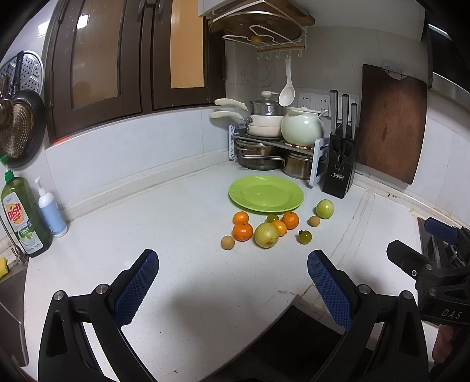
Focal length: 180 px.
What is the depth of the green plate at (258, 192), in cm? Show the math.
Physical size ≈ 21.7 cm
Opposite edges: (228, 191), (303, 196)
Apparent size = √((303 - 228)² + (196 - 191)²) = 75 px
Depth = focal length · physical size / apparent size = 180 · 21.7 / 75 = 52.1 cm
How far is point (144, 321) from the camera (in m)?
0.204
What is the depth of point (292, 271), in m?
0.293
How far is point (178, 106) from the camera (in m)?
0.622
